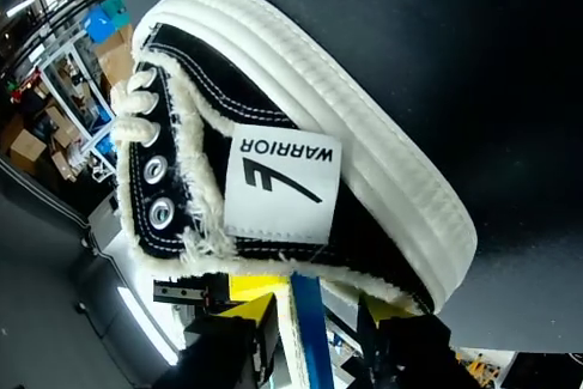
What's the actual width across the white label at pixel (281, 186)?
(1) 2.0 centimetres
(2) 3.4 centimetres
(2) 3.4 centimetres
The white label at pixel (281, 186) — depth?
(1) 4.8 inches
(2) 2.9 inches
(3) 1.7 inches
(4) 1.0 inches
(2) 2.9 inches
